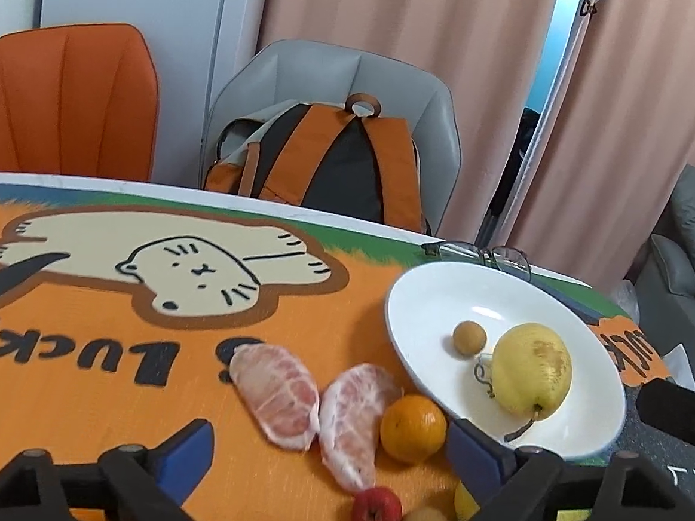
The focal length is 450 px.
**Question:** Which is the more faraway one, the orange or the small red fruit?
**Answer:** the orange

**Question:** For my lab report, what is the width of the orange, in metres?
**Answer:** 0.039 m

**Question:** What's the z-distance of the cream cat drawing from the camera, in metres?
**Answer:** 0.357 m

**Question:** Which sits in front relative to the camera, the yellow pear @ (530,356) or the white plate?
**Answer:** the yellow pear

